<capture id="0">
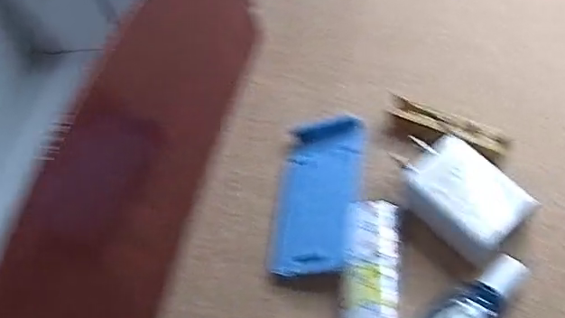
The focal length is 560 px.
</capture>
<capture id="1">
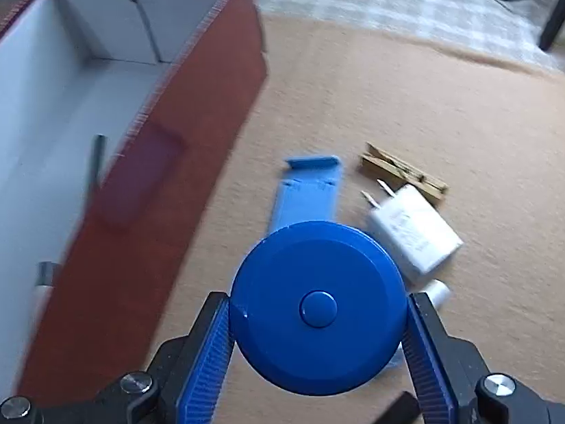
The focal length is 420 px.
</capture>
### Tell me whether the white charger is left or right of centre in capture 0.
right

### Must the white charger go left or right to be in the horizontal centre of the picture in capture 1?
left

